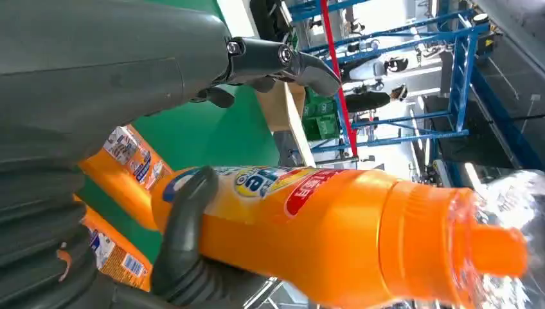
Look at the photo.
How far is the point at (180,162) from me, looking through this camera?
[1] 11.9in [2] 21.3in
[2]
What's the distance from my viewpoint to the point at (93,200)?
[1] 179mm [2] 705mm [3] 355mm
[3]
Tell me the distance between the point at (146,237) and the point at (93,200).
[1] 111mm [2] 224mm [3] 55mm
[1]
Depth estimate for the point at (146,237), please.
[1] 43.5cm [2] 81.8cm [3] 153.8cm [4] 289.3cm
[1]
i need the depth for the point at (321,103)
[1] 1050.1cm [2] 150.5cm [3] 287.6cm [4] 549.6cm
[3]
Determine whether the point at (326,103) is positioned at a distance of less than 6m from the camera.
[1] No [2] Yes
[2]
